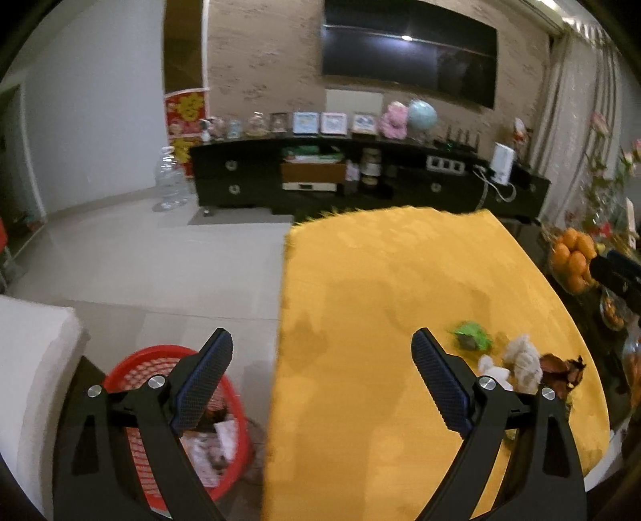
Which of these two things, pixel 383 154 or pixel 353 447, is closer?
pixel 353 447

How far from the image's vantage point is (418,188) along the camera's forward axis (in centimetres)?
120.9

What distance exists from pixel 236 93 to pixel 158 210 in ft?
3.193

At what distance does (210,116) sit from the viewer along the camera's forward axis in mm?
1337

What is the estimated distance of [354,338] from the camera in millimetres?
304

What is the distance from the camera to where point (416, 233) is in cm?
50.5

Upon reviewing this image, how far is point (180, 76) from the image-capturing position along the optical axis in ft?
3.584

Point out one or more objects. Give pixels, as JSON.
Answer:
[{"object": "red mesh basket", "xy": [148, 357]}]

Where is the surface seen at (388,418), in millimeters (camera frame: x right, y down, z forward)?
(72, 161, 220)

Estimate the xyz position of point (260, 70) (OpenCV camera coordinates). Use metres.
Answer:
(-0.384, -1.245, 1.174)

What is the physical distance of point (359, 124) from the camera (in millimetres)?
1123

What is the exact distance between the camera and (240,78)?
1.194 meters

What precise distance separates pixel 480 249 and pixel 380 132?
0.976 m

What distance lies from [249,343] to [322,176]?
0.950m

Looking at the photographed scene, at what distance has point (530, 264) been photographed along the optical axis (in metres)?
0.423

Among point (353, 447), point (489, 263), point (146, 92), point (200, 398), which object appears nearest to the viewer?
point (200, 398)

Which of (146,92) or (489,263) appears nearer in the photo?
(489,263)

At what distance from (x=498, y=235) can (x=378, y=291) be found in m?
0.426
